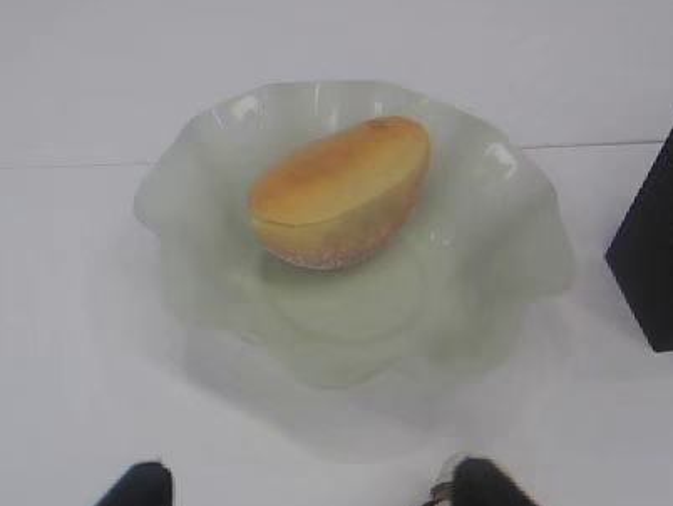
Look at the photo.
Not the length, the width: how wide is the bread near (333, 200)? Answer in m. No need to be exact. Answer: 0.06 m or so.
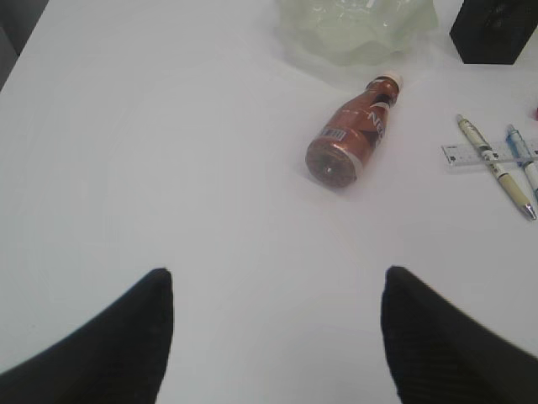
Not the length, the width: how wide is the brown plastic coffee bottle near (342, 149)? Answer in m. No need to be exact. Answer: 0.05 m or so.
